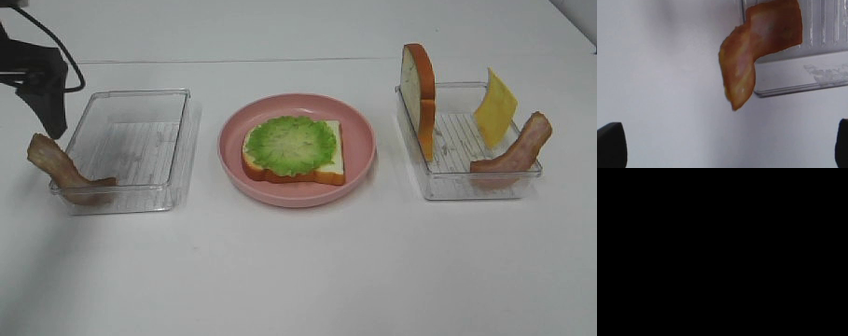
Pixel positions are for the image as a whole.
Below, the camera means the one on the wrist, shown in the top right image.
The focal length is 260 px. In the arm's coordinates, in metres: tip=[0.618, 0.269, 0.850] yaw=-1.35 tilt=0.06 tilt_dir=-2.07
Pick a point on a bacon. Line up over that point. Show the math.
Bacon: at (761, 45)
Going straight down, the gripper lands at: (728, 104)
Error right in the image ≈ 0.032 m
Error up in the image ≈ 0.010 m
Image right, in the arm's axes = (cos(yaw), sin(yaw)) = (cos(-1.35), sin(-1.35)) = (0.219, -0.976)
Image up, in the arm's axes = (-sin(yaw), cos(yaw)) = (0.976, 0.219)
Move = error right · image right + error up · image up = 0.032 · (0.219, -0.976) + 0.010 · (0.976, 0.219) = (0.017, -0.029) m
New position = tip + move = (0.618, 0.269) + (0.017, -0.029) = (0.635, 0.240) m
Length of the move = √(0.017² + (-0.029)²) = 0.034 m
Already lined up (within 0.02 m)? 0.034 ≥ 0.02, so no
